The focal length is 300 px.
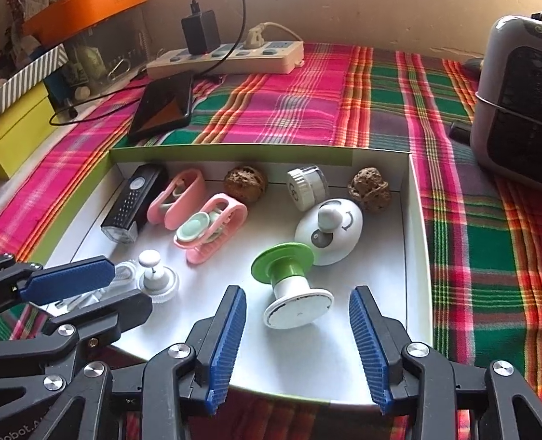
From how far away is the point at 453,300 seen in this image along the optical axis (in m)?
0.138

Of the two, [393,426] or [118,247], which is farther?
[118,247]

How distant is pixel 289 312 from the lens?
0.421 ft

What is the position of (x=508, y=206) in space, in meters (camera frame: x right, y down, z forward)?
(0.176, -0.010, 0.170)

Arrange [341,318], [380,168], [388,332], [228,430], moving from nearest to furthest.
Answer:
1. [388,332]
2. [228,430]
3. [341,318]
4. [380,168]

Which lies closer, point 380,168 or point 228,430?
point 228,430

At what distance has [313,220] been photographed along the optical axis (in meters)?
0.166

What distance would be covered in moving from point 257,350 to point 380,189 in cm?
11.2

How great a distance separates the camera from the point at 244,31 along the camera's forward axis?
0.478 metres

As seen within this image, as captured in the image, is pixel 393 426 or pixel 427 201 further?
pixel 427 201

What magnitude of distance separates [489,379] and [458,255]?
0.378 ft

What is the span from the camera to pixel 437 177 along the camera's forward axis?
0.199 m

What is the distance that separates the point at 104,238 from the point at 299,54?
34.2cm

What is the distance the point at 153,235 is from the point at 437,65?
17.06 inches

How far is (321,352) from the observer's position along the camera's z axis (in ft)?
0.441

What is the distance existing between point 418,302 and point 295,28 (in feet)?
1.645

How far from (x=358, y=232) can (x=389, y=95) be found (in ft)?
0.718

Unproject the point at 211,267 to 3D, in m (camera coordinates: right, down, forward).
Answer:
(-0.036, 0.029, 0.176)

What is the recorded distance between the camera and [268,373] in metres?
0.131

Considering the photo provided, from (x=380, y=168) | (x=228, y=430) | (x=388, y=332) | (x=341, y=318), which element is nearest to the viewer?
(x=388, y=332)

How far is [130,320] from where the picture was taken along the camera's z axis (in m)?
0.122

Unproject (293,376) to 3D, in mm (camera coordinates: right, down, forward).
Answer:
(10, 75, 128)

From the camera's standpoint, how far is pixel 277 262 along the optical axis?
14.1cm
